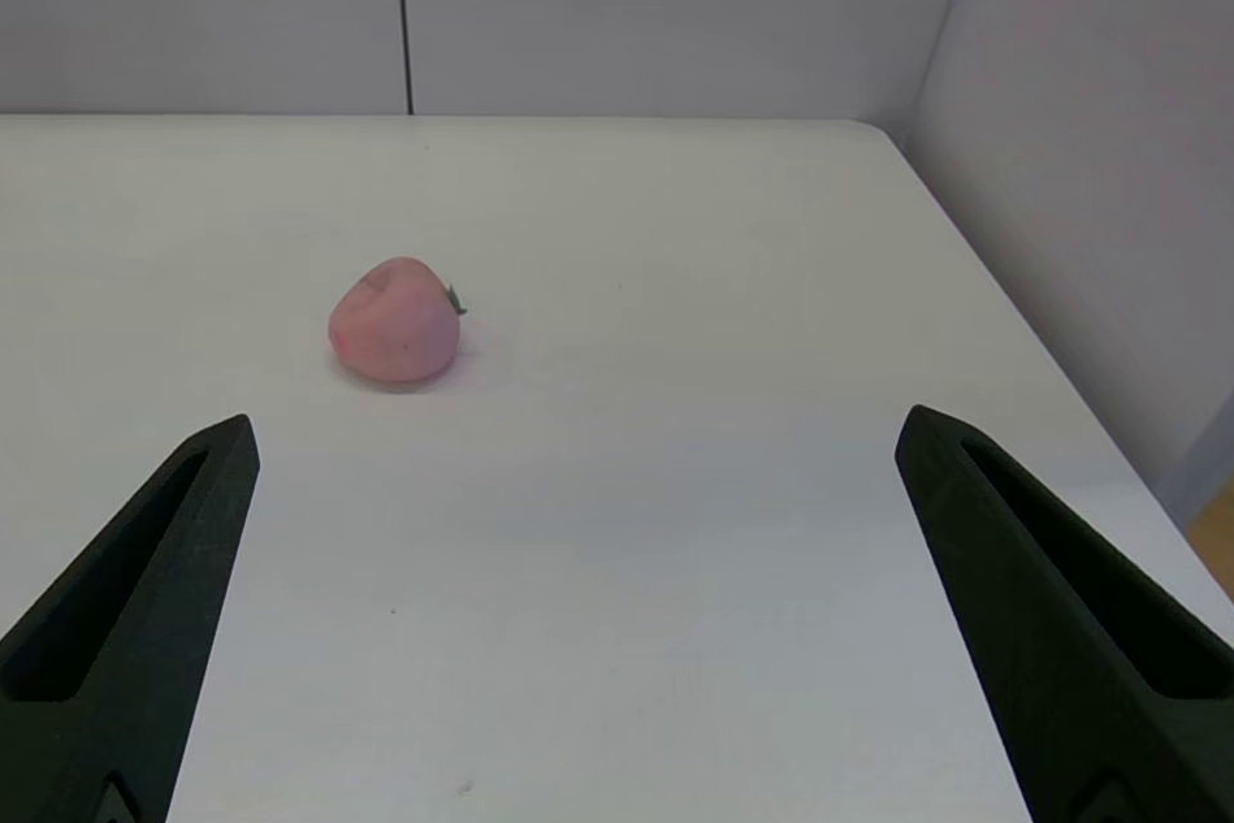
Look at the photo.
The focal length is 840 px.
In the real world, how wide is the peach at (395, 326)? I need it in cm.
6.1 centimeters or so.
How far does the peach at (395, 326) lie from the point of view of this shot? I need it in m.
The depth is 0.405 meters.
